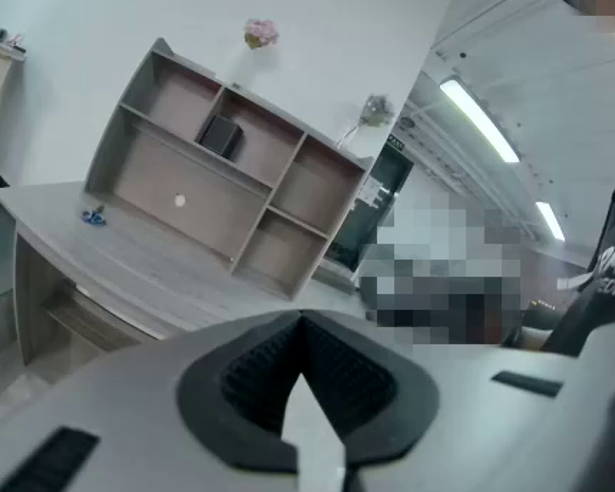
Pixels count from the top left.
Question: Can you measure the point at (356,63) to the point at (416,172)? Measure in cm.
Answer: 288.6cm

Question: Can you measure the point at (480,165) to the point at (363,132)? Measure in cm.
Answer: 240.3cm

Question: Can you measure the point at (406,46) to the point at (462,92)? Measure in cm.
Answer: 72.0cm

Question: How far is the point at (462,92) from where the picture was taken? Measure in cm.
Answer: 94.4cm

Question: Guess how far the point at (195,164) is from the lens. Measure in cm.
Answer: 55.2cm

